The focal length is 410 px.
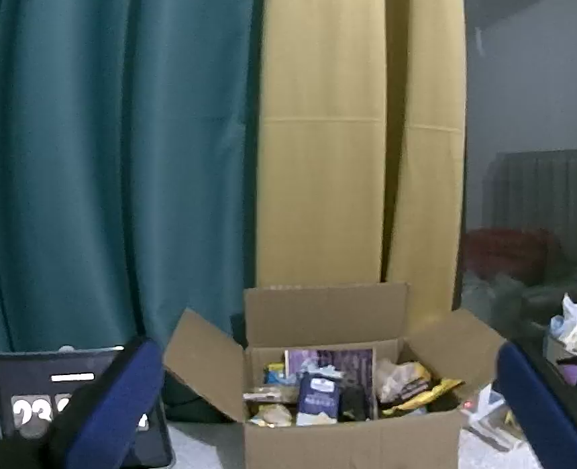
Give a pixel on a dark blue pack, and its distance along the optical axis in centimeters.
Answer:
(317,392), 49.8 centimeters

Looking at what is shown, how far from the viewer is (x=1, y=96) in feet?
1.54

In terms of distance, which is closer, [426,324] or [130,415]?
[130,415]

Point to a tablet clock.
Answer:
[59,404]

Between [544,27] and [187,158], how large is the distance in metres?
1.13

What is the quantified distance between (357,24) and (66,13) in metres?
0.43

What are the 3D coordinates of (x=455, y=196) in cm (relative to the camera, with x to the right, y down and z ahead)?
(25.6, -5.8, 59.9)

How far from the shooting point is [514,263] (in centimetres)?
98.2

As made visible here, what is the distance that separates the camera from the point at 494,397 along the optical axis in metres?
0.62

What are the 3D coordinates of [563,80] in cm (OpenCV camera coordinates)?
(84.5, -48.3, 101.0)

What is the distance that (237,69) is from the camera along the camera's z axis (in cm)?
59.6

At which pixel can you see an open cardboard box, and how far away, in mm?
(351, 457), 423 mm

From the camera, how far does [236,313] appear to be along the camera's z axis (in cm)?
69.2

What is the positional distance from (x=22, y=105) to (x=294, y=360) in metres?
0.57

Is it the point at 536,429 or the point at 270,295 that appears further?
the point at 270,295

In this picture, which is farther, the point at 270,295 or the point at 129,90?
the point at 270,295

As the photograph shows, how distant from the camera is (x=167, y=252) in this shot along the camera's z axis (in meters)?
0.57

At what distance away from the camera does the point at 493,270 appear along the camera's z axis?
0.93 meters

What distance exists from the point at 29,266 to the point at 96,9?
1.277 feet

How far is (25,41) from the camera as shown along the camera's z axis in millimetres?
460
